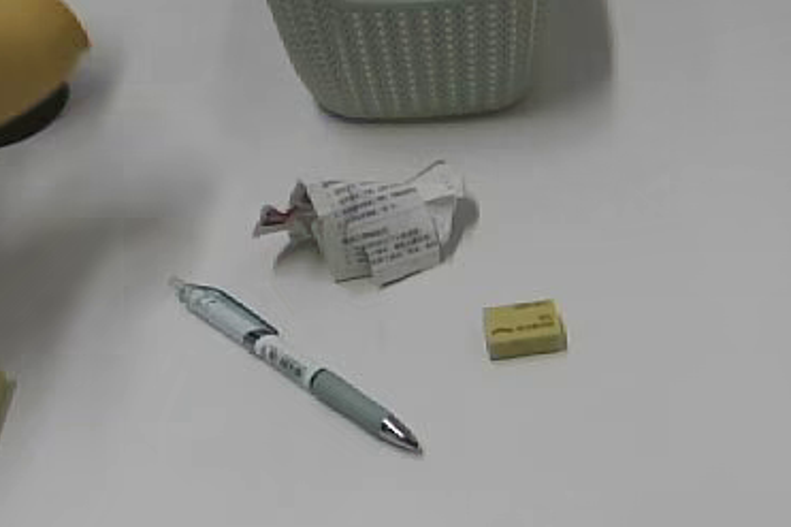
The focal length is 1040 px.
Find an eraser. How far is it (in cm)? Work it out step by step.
Position in the image: (521, 329)
Endpoints: (485, 334), (561, 324)
Span in pixels = √((561 − 485)² + (334 − 324)²) = 77 px
Physical span ≈ 3.2 cm
Distance = focal length × physical span / span in pixels = 1040 × 3.2 / 77 = 43.2 cm
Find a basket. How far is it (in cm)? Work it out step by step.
Position in the image: (393, 30)
Endpoints: (280, 32), (544, 32)
Span in pixels = 544 − 280 = 264 px
Physical span ≈ 12.6 cm
Distance = focal length × physical span / span in pixels = 1040 × 12.6 / 264 = 49.6 cm
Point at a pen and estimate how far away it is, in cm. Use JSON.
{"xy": [214, 306], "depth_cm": 45.4}
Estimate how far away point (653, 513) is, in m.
0.394
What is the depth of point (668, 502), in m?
0.396
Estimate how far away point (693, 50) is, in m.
0.573
